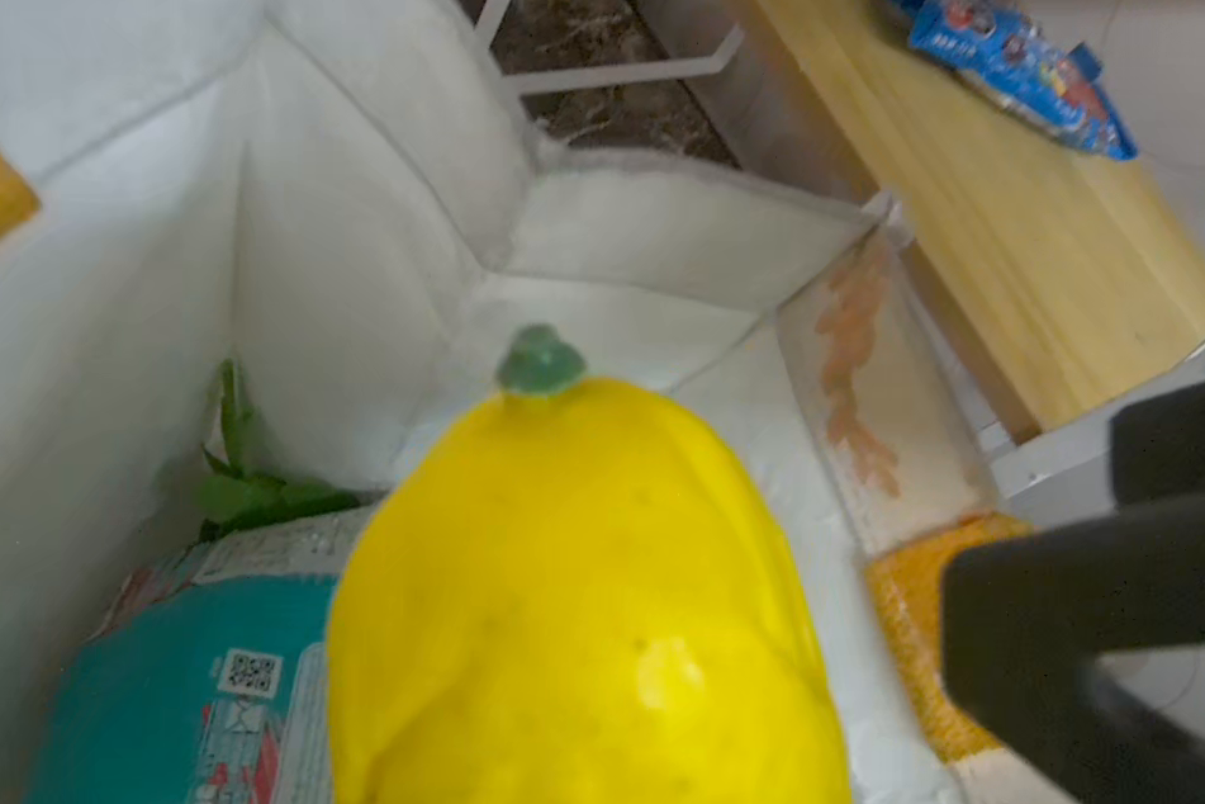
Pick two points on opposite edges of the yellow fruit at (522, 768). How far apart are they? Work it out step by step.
Real size ≈ 3.7 cm
Edges: (337, 790), (839, 731)
Size in the image = √((839 - 337)² + (790 - 731)²) = 505 px
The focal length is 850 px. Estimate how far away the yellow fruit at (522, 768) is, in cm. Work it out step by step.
Distance = focal length × real size / size in the image = 850 × 3.7 / 505 = 6.2 cm
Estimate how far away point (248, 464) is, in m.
0.250
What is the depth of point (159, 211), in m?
0.144
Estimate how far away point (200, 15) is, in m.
0.134
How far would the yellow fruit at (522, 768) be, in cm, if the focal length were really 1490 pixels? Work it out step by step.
Distance = focal length × real size / size in the image = 1490 × 3.7 / 505 = 10.9 cm
